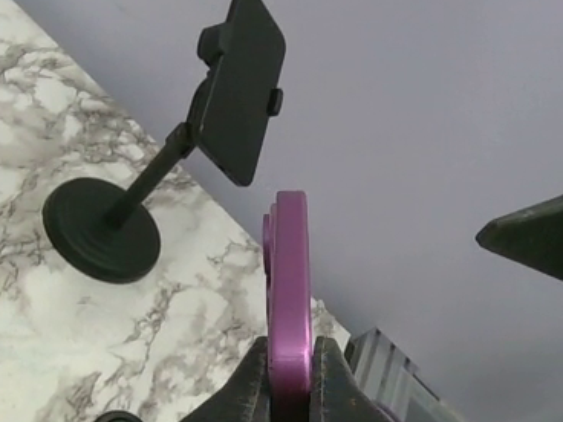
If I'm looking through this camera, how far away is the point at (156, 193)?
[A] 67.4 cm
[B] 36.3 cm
[A]

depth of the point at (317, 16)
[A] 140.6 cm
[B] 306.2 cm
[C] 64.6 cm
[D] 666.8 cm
[C]

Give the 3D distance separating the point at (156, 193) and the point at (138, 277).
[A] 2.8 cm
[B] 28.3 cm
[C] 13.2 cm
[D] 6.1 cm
[C]

